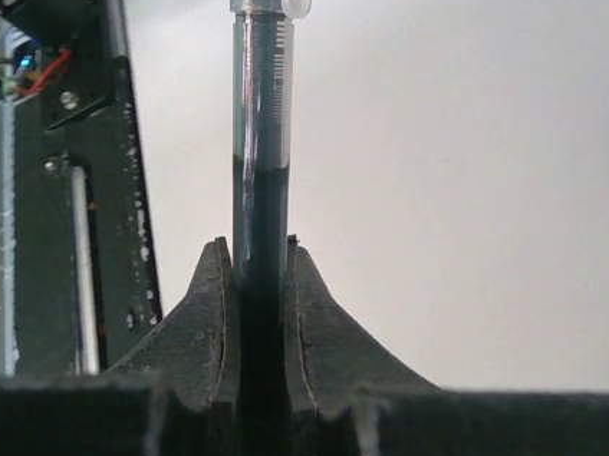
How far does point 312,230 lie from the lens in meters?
0.374

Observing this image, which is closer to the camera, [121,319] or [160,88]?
[121,319]

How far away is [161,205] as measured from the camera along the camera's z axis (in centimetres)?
42.6

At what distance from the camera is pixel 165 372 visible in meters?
0.078

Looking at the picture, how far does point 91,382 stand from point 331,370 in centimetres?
4.9

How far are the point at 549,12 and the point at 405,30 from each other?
8.4cm

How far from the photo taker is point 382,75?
0.387 metres

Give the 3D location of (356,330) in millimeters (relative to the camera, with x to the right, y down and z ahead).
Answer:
(8, 16, 96)

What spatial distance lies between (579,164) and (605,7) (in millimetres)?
94

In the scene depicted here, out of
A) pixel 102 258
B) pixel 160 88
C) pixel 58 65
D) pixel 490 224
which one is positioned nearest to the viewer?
pixel 490 224

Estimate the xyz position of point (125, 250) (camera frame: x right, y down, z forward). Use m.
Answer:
(-0.124, 0.015, 0.425)

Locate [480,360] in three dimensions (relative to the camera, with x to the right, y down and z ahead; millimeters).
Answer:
(86, 65, 316)

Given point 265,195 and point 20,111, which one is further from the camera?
point 20,111

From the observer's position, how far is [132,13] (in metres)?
0.500

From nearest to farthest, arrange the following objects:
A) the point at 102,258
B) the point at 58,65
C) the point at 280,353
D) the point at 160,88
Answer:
the point at 280,353 < the point at 102,258 < the point at 160,88 < the point at 58,65

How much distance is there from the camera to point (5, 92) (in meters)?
0.526

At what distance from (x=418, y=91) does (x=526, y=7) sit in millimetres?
78

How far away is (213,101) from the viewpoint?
0.435 meters

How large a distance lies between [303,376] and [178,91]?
40.4 centimetres

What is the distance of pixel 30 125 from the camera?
500 mm

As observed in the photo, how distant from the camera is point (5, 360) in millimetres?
434

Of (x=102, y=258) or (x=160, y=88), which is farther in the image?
(x=160, y=88)

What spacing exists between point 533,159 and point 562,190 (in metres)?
0.022
